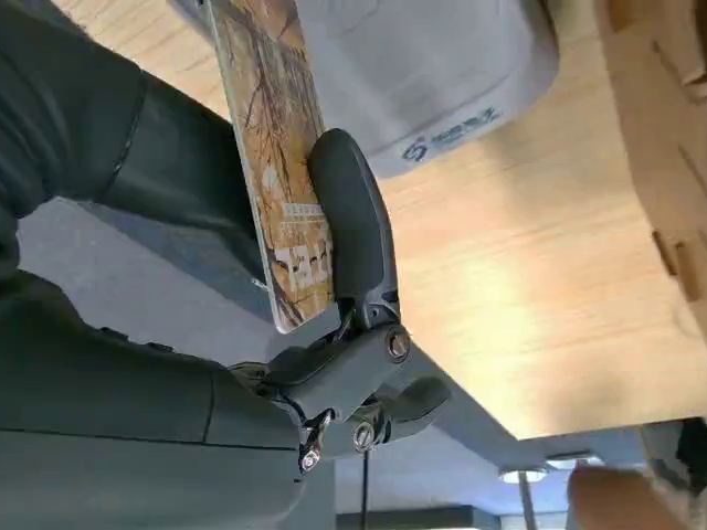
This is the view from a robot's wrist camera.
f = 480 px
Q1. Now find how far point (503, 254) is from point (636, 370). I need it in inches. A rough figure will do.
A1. 8 inches

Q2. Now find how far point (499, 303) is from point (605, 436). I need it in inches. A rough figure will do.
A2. 120 inches

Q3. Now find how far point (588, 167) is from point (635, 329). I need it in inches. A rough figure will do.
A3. 7 inches

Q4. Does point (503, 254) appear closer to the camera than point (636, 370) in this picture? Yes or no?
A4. yes

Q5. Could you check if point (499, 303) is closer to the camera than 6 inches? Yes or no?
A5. no

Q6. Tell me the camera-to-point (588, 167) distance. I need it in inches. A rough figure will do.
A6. 8 inches

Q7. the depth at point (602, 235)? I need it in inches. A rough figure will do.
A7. 10 inches

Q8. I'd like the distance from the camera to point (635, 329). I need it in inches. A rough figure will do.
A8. 13 inches

